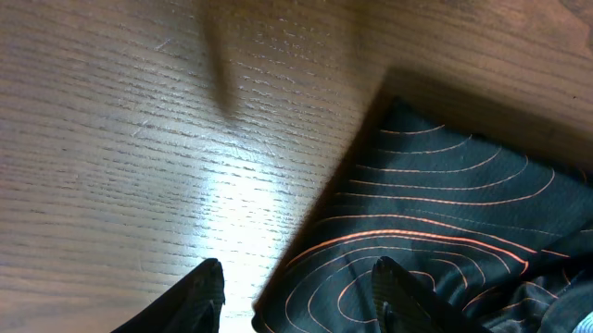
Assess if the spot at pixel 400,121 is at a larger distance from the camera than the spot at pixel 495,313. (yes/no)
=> no
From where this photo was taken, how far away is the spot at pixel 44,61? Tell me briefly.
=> Roughly 10.6 cm from the viewpoint.
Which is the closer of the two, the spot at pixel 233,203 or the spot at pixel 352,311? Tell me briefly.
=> The spot at pixel 233,203, it seems.
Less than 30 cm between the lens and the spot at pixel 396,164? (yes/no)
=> yes
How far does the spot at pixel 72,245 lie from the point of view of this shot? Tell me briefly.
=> It's 14.3 cm away.
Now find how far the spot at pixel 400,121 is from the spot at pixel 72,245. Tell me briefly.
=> That's roughly 16.6 cm.
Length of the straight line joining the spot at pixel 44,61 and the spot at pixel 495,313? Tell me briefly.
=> Looks like 27.0 cm.
